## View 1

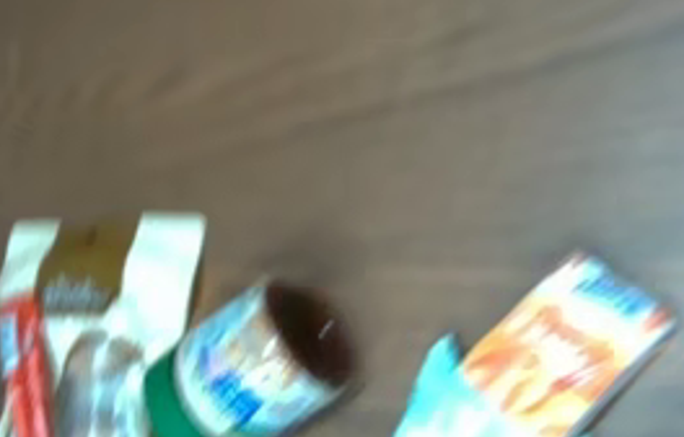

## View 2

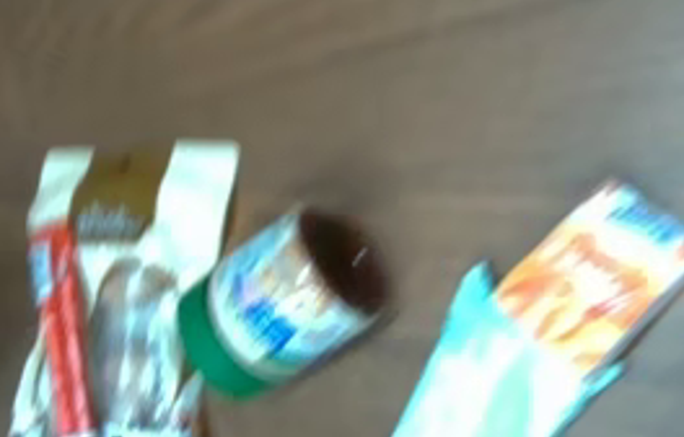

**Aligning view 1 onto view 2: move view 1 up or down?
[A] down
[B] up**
B

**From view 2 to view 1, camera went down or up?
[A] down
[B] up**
B

